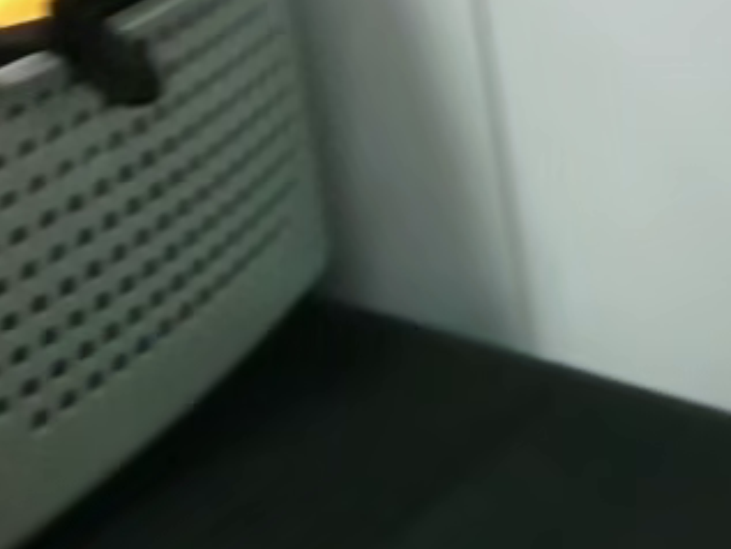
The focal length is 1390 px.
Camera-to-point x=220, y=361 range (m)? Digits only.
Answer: 0.534
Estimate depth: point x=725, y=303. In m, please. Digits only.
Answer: 0.477
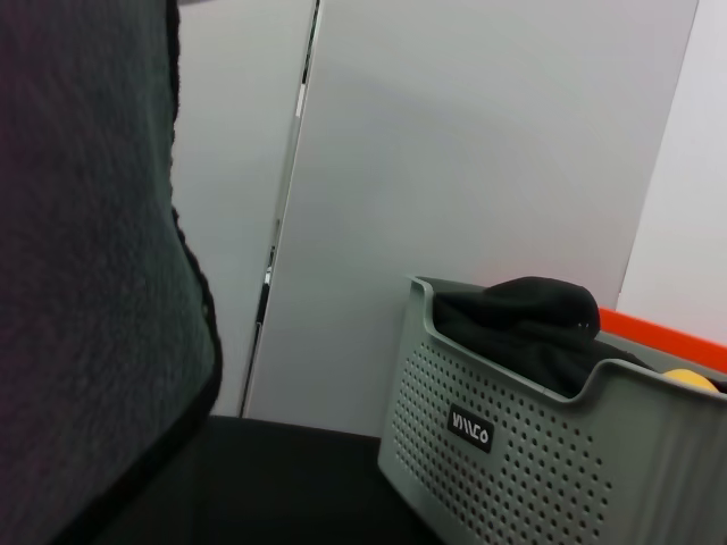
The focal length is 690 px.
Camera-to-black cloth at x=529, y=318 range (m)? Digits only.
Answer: 0.559
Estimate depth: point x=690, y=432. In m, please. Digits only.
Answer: 0.418
